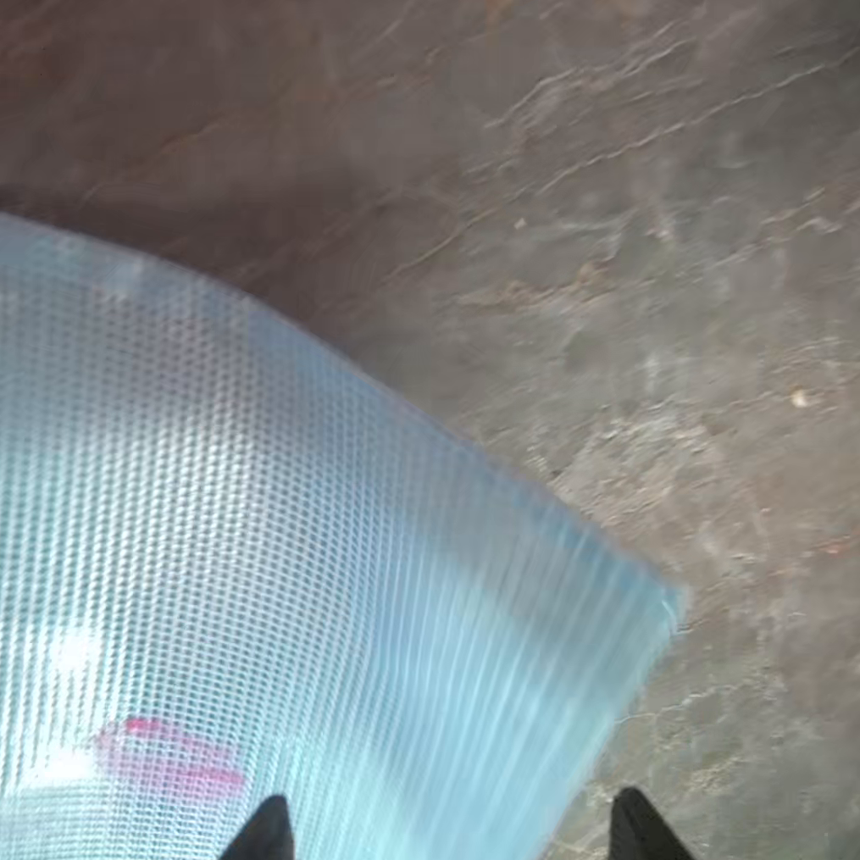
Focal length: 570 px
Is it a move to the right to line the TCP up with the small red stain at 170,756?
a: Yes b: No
b
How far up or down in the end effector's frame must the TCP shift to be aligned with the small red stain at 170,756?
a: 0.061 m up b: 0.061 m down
b
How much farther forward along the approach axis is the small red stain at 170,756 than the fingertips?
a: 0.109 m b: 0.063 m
b
